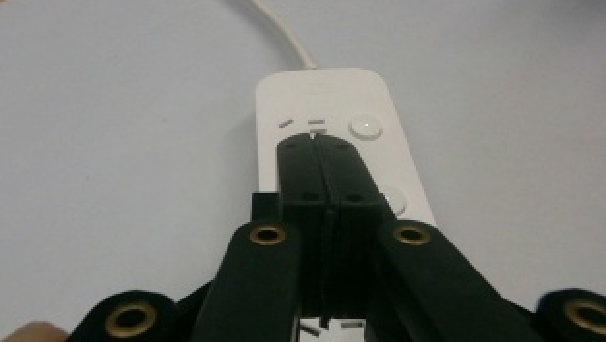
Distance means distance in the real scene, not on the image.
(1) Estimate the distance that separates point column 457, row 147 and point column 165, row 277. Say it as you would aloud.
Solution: seventeen centimetres
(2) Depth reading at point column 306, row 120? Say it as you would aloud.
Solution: twenty centimetres
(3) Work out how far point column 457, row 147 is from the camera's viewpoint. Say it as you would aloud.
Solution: twenty-three centimetres
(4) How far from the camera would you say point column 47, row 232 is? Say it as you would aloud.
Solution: twenty centimetres
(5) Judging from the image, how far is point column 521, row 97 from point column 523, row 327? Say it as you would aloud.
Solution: twenty-four centimetres
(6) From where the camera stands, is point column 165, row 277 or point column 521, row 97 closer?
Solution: point column 165, row 277
